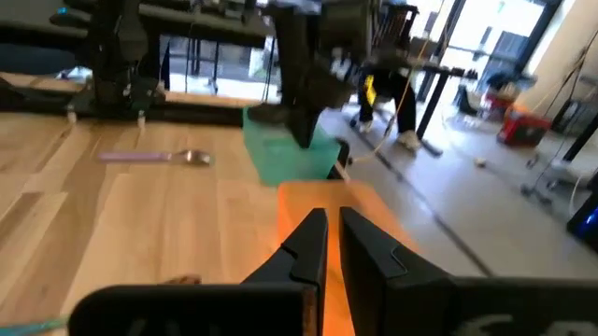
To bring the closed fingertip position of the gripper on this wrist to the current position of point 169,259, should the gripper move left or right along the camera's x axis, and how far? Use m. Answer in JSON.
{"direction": "left", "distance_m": 0.154}

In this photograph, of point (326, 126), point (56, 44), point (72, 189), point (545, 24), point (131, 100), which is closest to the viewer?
point (72, 189)

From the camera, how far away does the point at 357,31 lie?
38.0cm

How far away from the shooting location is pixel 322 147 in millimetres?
533

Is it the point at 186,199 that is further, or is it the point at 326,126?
the point at 326,126

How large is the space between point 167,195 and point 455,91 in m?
4.811

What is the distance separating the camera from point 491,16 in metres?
4.072

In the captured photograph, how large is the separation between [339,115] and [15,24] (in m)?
2.985

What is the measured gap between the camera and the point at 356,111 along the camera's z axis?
137.79 inches

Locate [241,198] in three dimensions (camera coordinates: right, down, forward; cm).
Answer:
(-9.1, 4.2, 43.5)

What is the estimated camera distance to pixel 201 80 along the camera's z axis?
3.312 metres

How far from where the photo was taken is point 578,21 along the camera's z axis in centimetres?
399.3

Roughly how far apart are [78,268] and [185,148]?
0.264 m

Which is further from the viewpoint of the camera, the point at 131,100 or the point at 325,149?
the point at 131,100

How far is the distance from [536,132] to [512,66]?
1.352m

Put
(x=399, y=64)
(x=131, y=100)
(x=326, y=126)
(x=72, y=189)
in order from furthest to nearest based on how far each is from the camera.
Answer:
1. (x=326, y=126)
2. (x=399, y=64)
3. (x=131, y=100)
4. (x=72, y=189)

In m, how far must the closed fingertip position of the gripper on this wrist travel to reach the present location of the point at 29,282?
0.313

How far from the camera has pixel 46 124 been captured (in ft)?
1.613

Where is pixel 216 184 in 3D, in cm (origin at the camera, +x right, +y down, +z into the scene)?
(-13.2, 2.3, 45.1)

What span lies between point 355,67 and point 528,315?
1.348 feet

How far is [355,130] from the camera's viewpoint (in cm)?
317.4

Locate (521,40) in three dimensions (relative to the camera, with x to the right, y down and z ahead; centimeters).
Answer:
(308.5, -182.7, 427.8)

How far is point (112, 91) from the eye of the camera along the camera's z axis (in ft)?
1.731

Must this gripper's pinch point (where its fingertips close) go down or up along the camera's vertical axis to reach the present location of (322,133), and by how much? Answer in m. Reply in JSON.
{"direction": "up", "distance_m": 0.081}

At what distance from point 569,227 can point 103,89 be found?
9.763 ft

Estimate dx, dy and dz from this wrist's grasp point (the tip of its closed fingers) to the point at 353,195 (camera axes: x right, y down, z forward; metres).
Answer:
(0.054, 0.017, 0.293)

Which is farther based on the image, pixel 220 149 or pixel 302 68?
pixel 220 149
